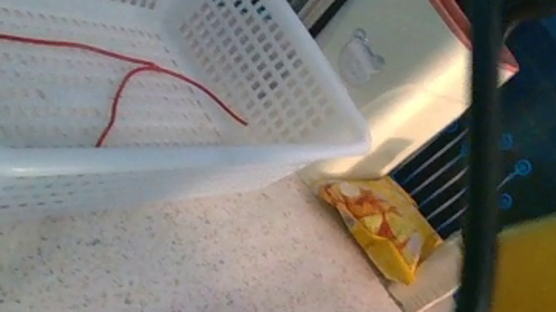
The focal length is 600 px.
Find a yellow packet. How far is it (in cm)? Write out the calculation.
Position in the image: (386, 224)
Endpoints: (353, 180), (418, 263)
Size in pixels = √((418 - 353)² + (263 - 180)²) = 105 px
True size ≈ 10.2 cm
Distance from the camera = focal length × true size / size in pixels = 600 × 10.2 / 105 = 58.3 cm
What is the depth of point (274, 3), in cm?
51.7
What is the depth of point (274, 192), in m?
0.55
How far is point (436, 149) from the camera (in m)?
0.72
